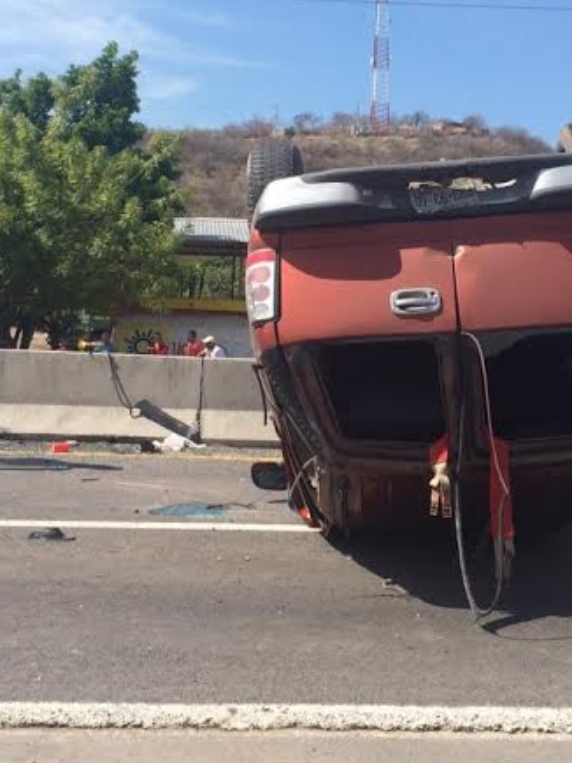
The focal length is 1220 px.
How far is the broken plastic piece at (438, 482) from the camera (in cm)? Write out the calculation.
Endpoints: (442, 436), (442, 518)
Physical span ~ 35.3 cm
Span in pixels = 518 - 436 = 82 px
Distance = focal length * physical span / span in pixels = 1220 * 35.3 / 82 = 525.2 cm
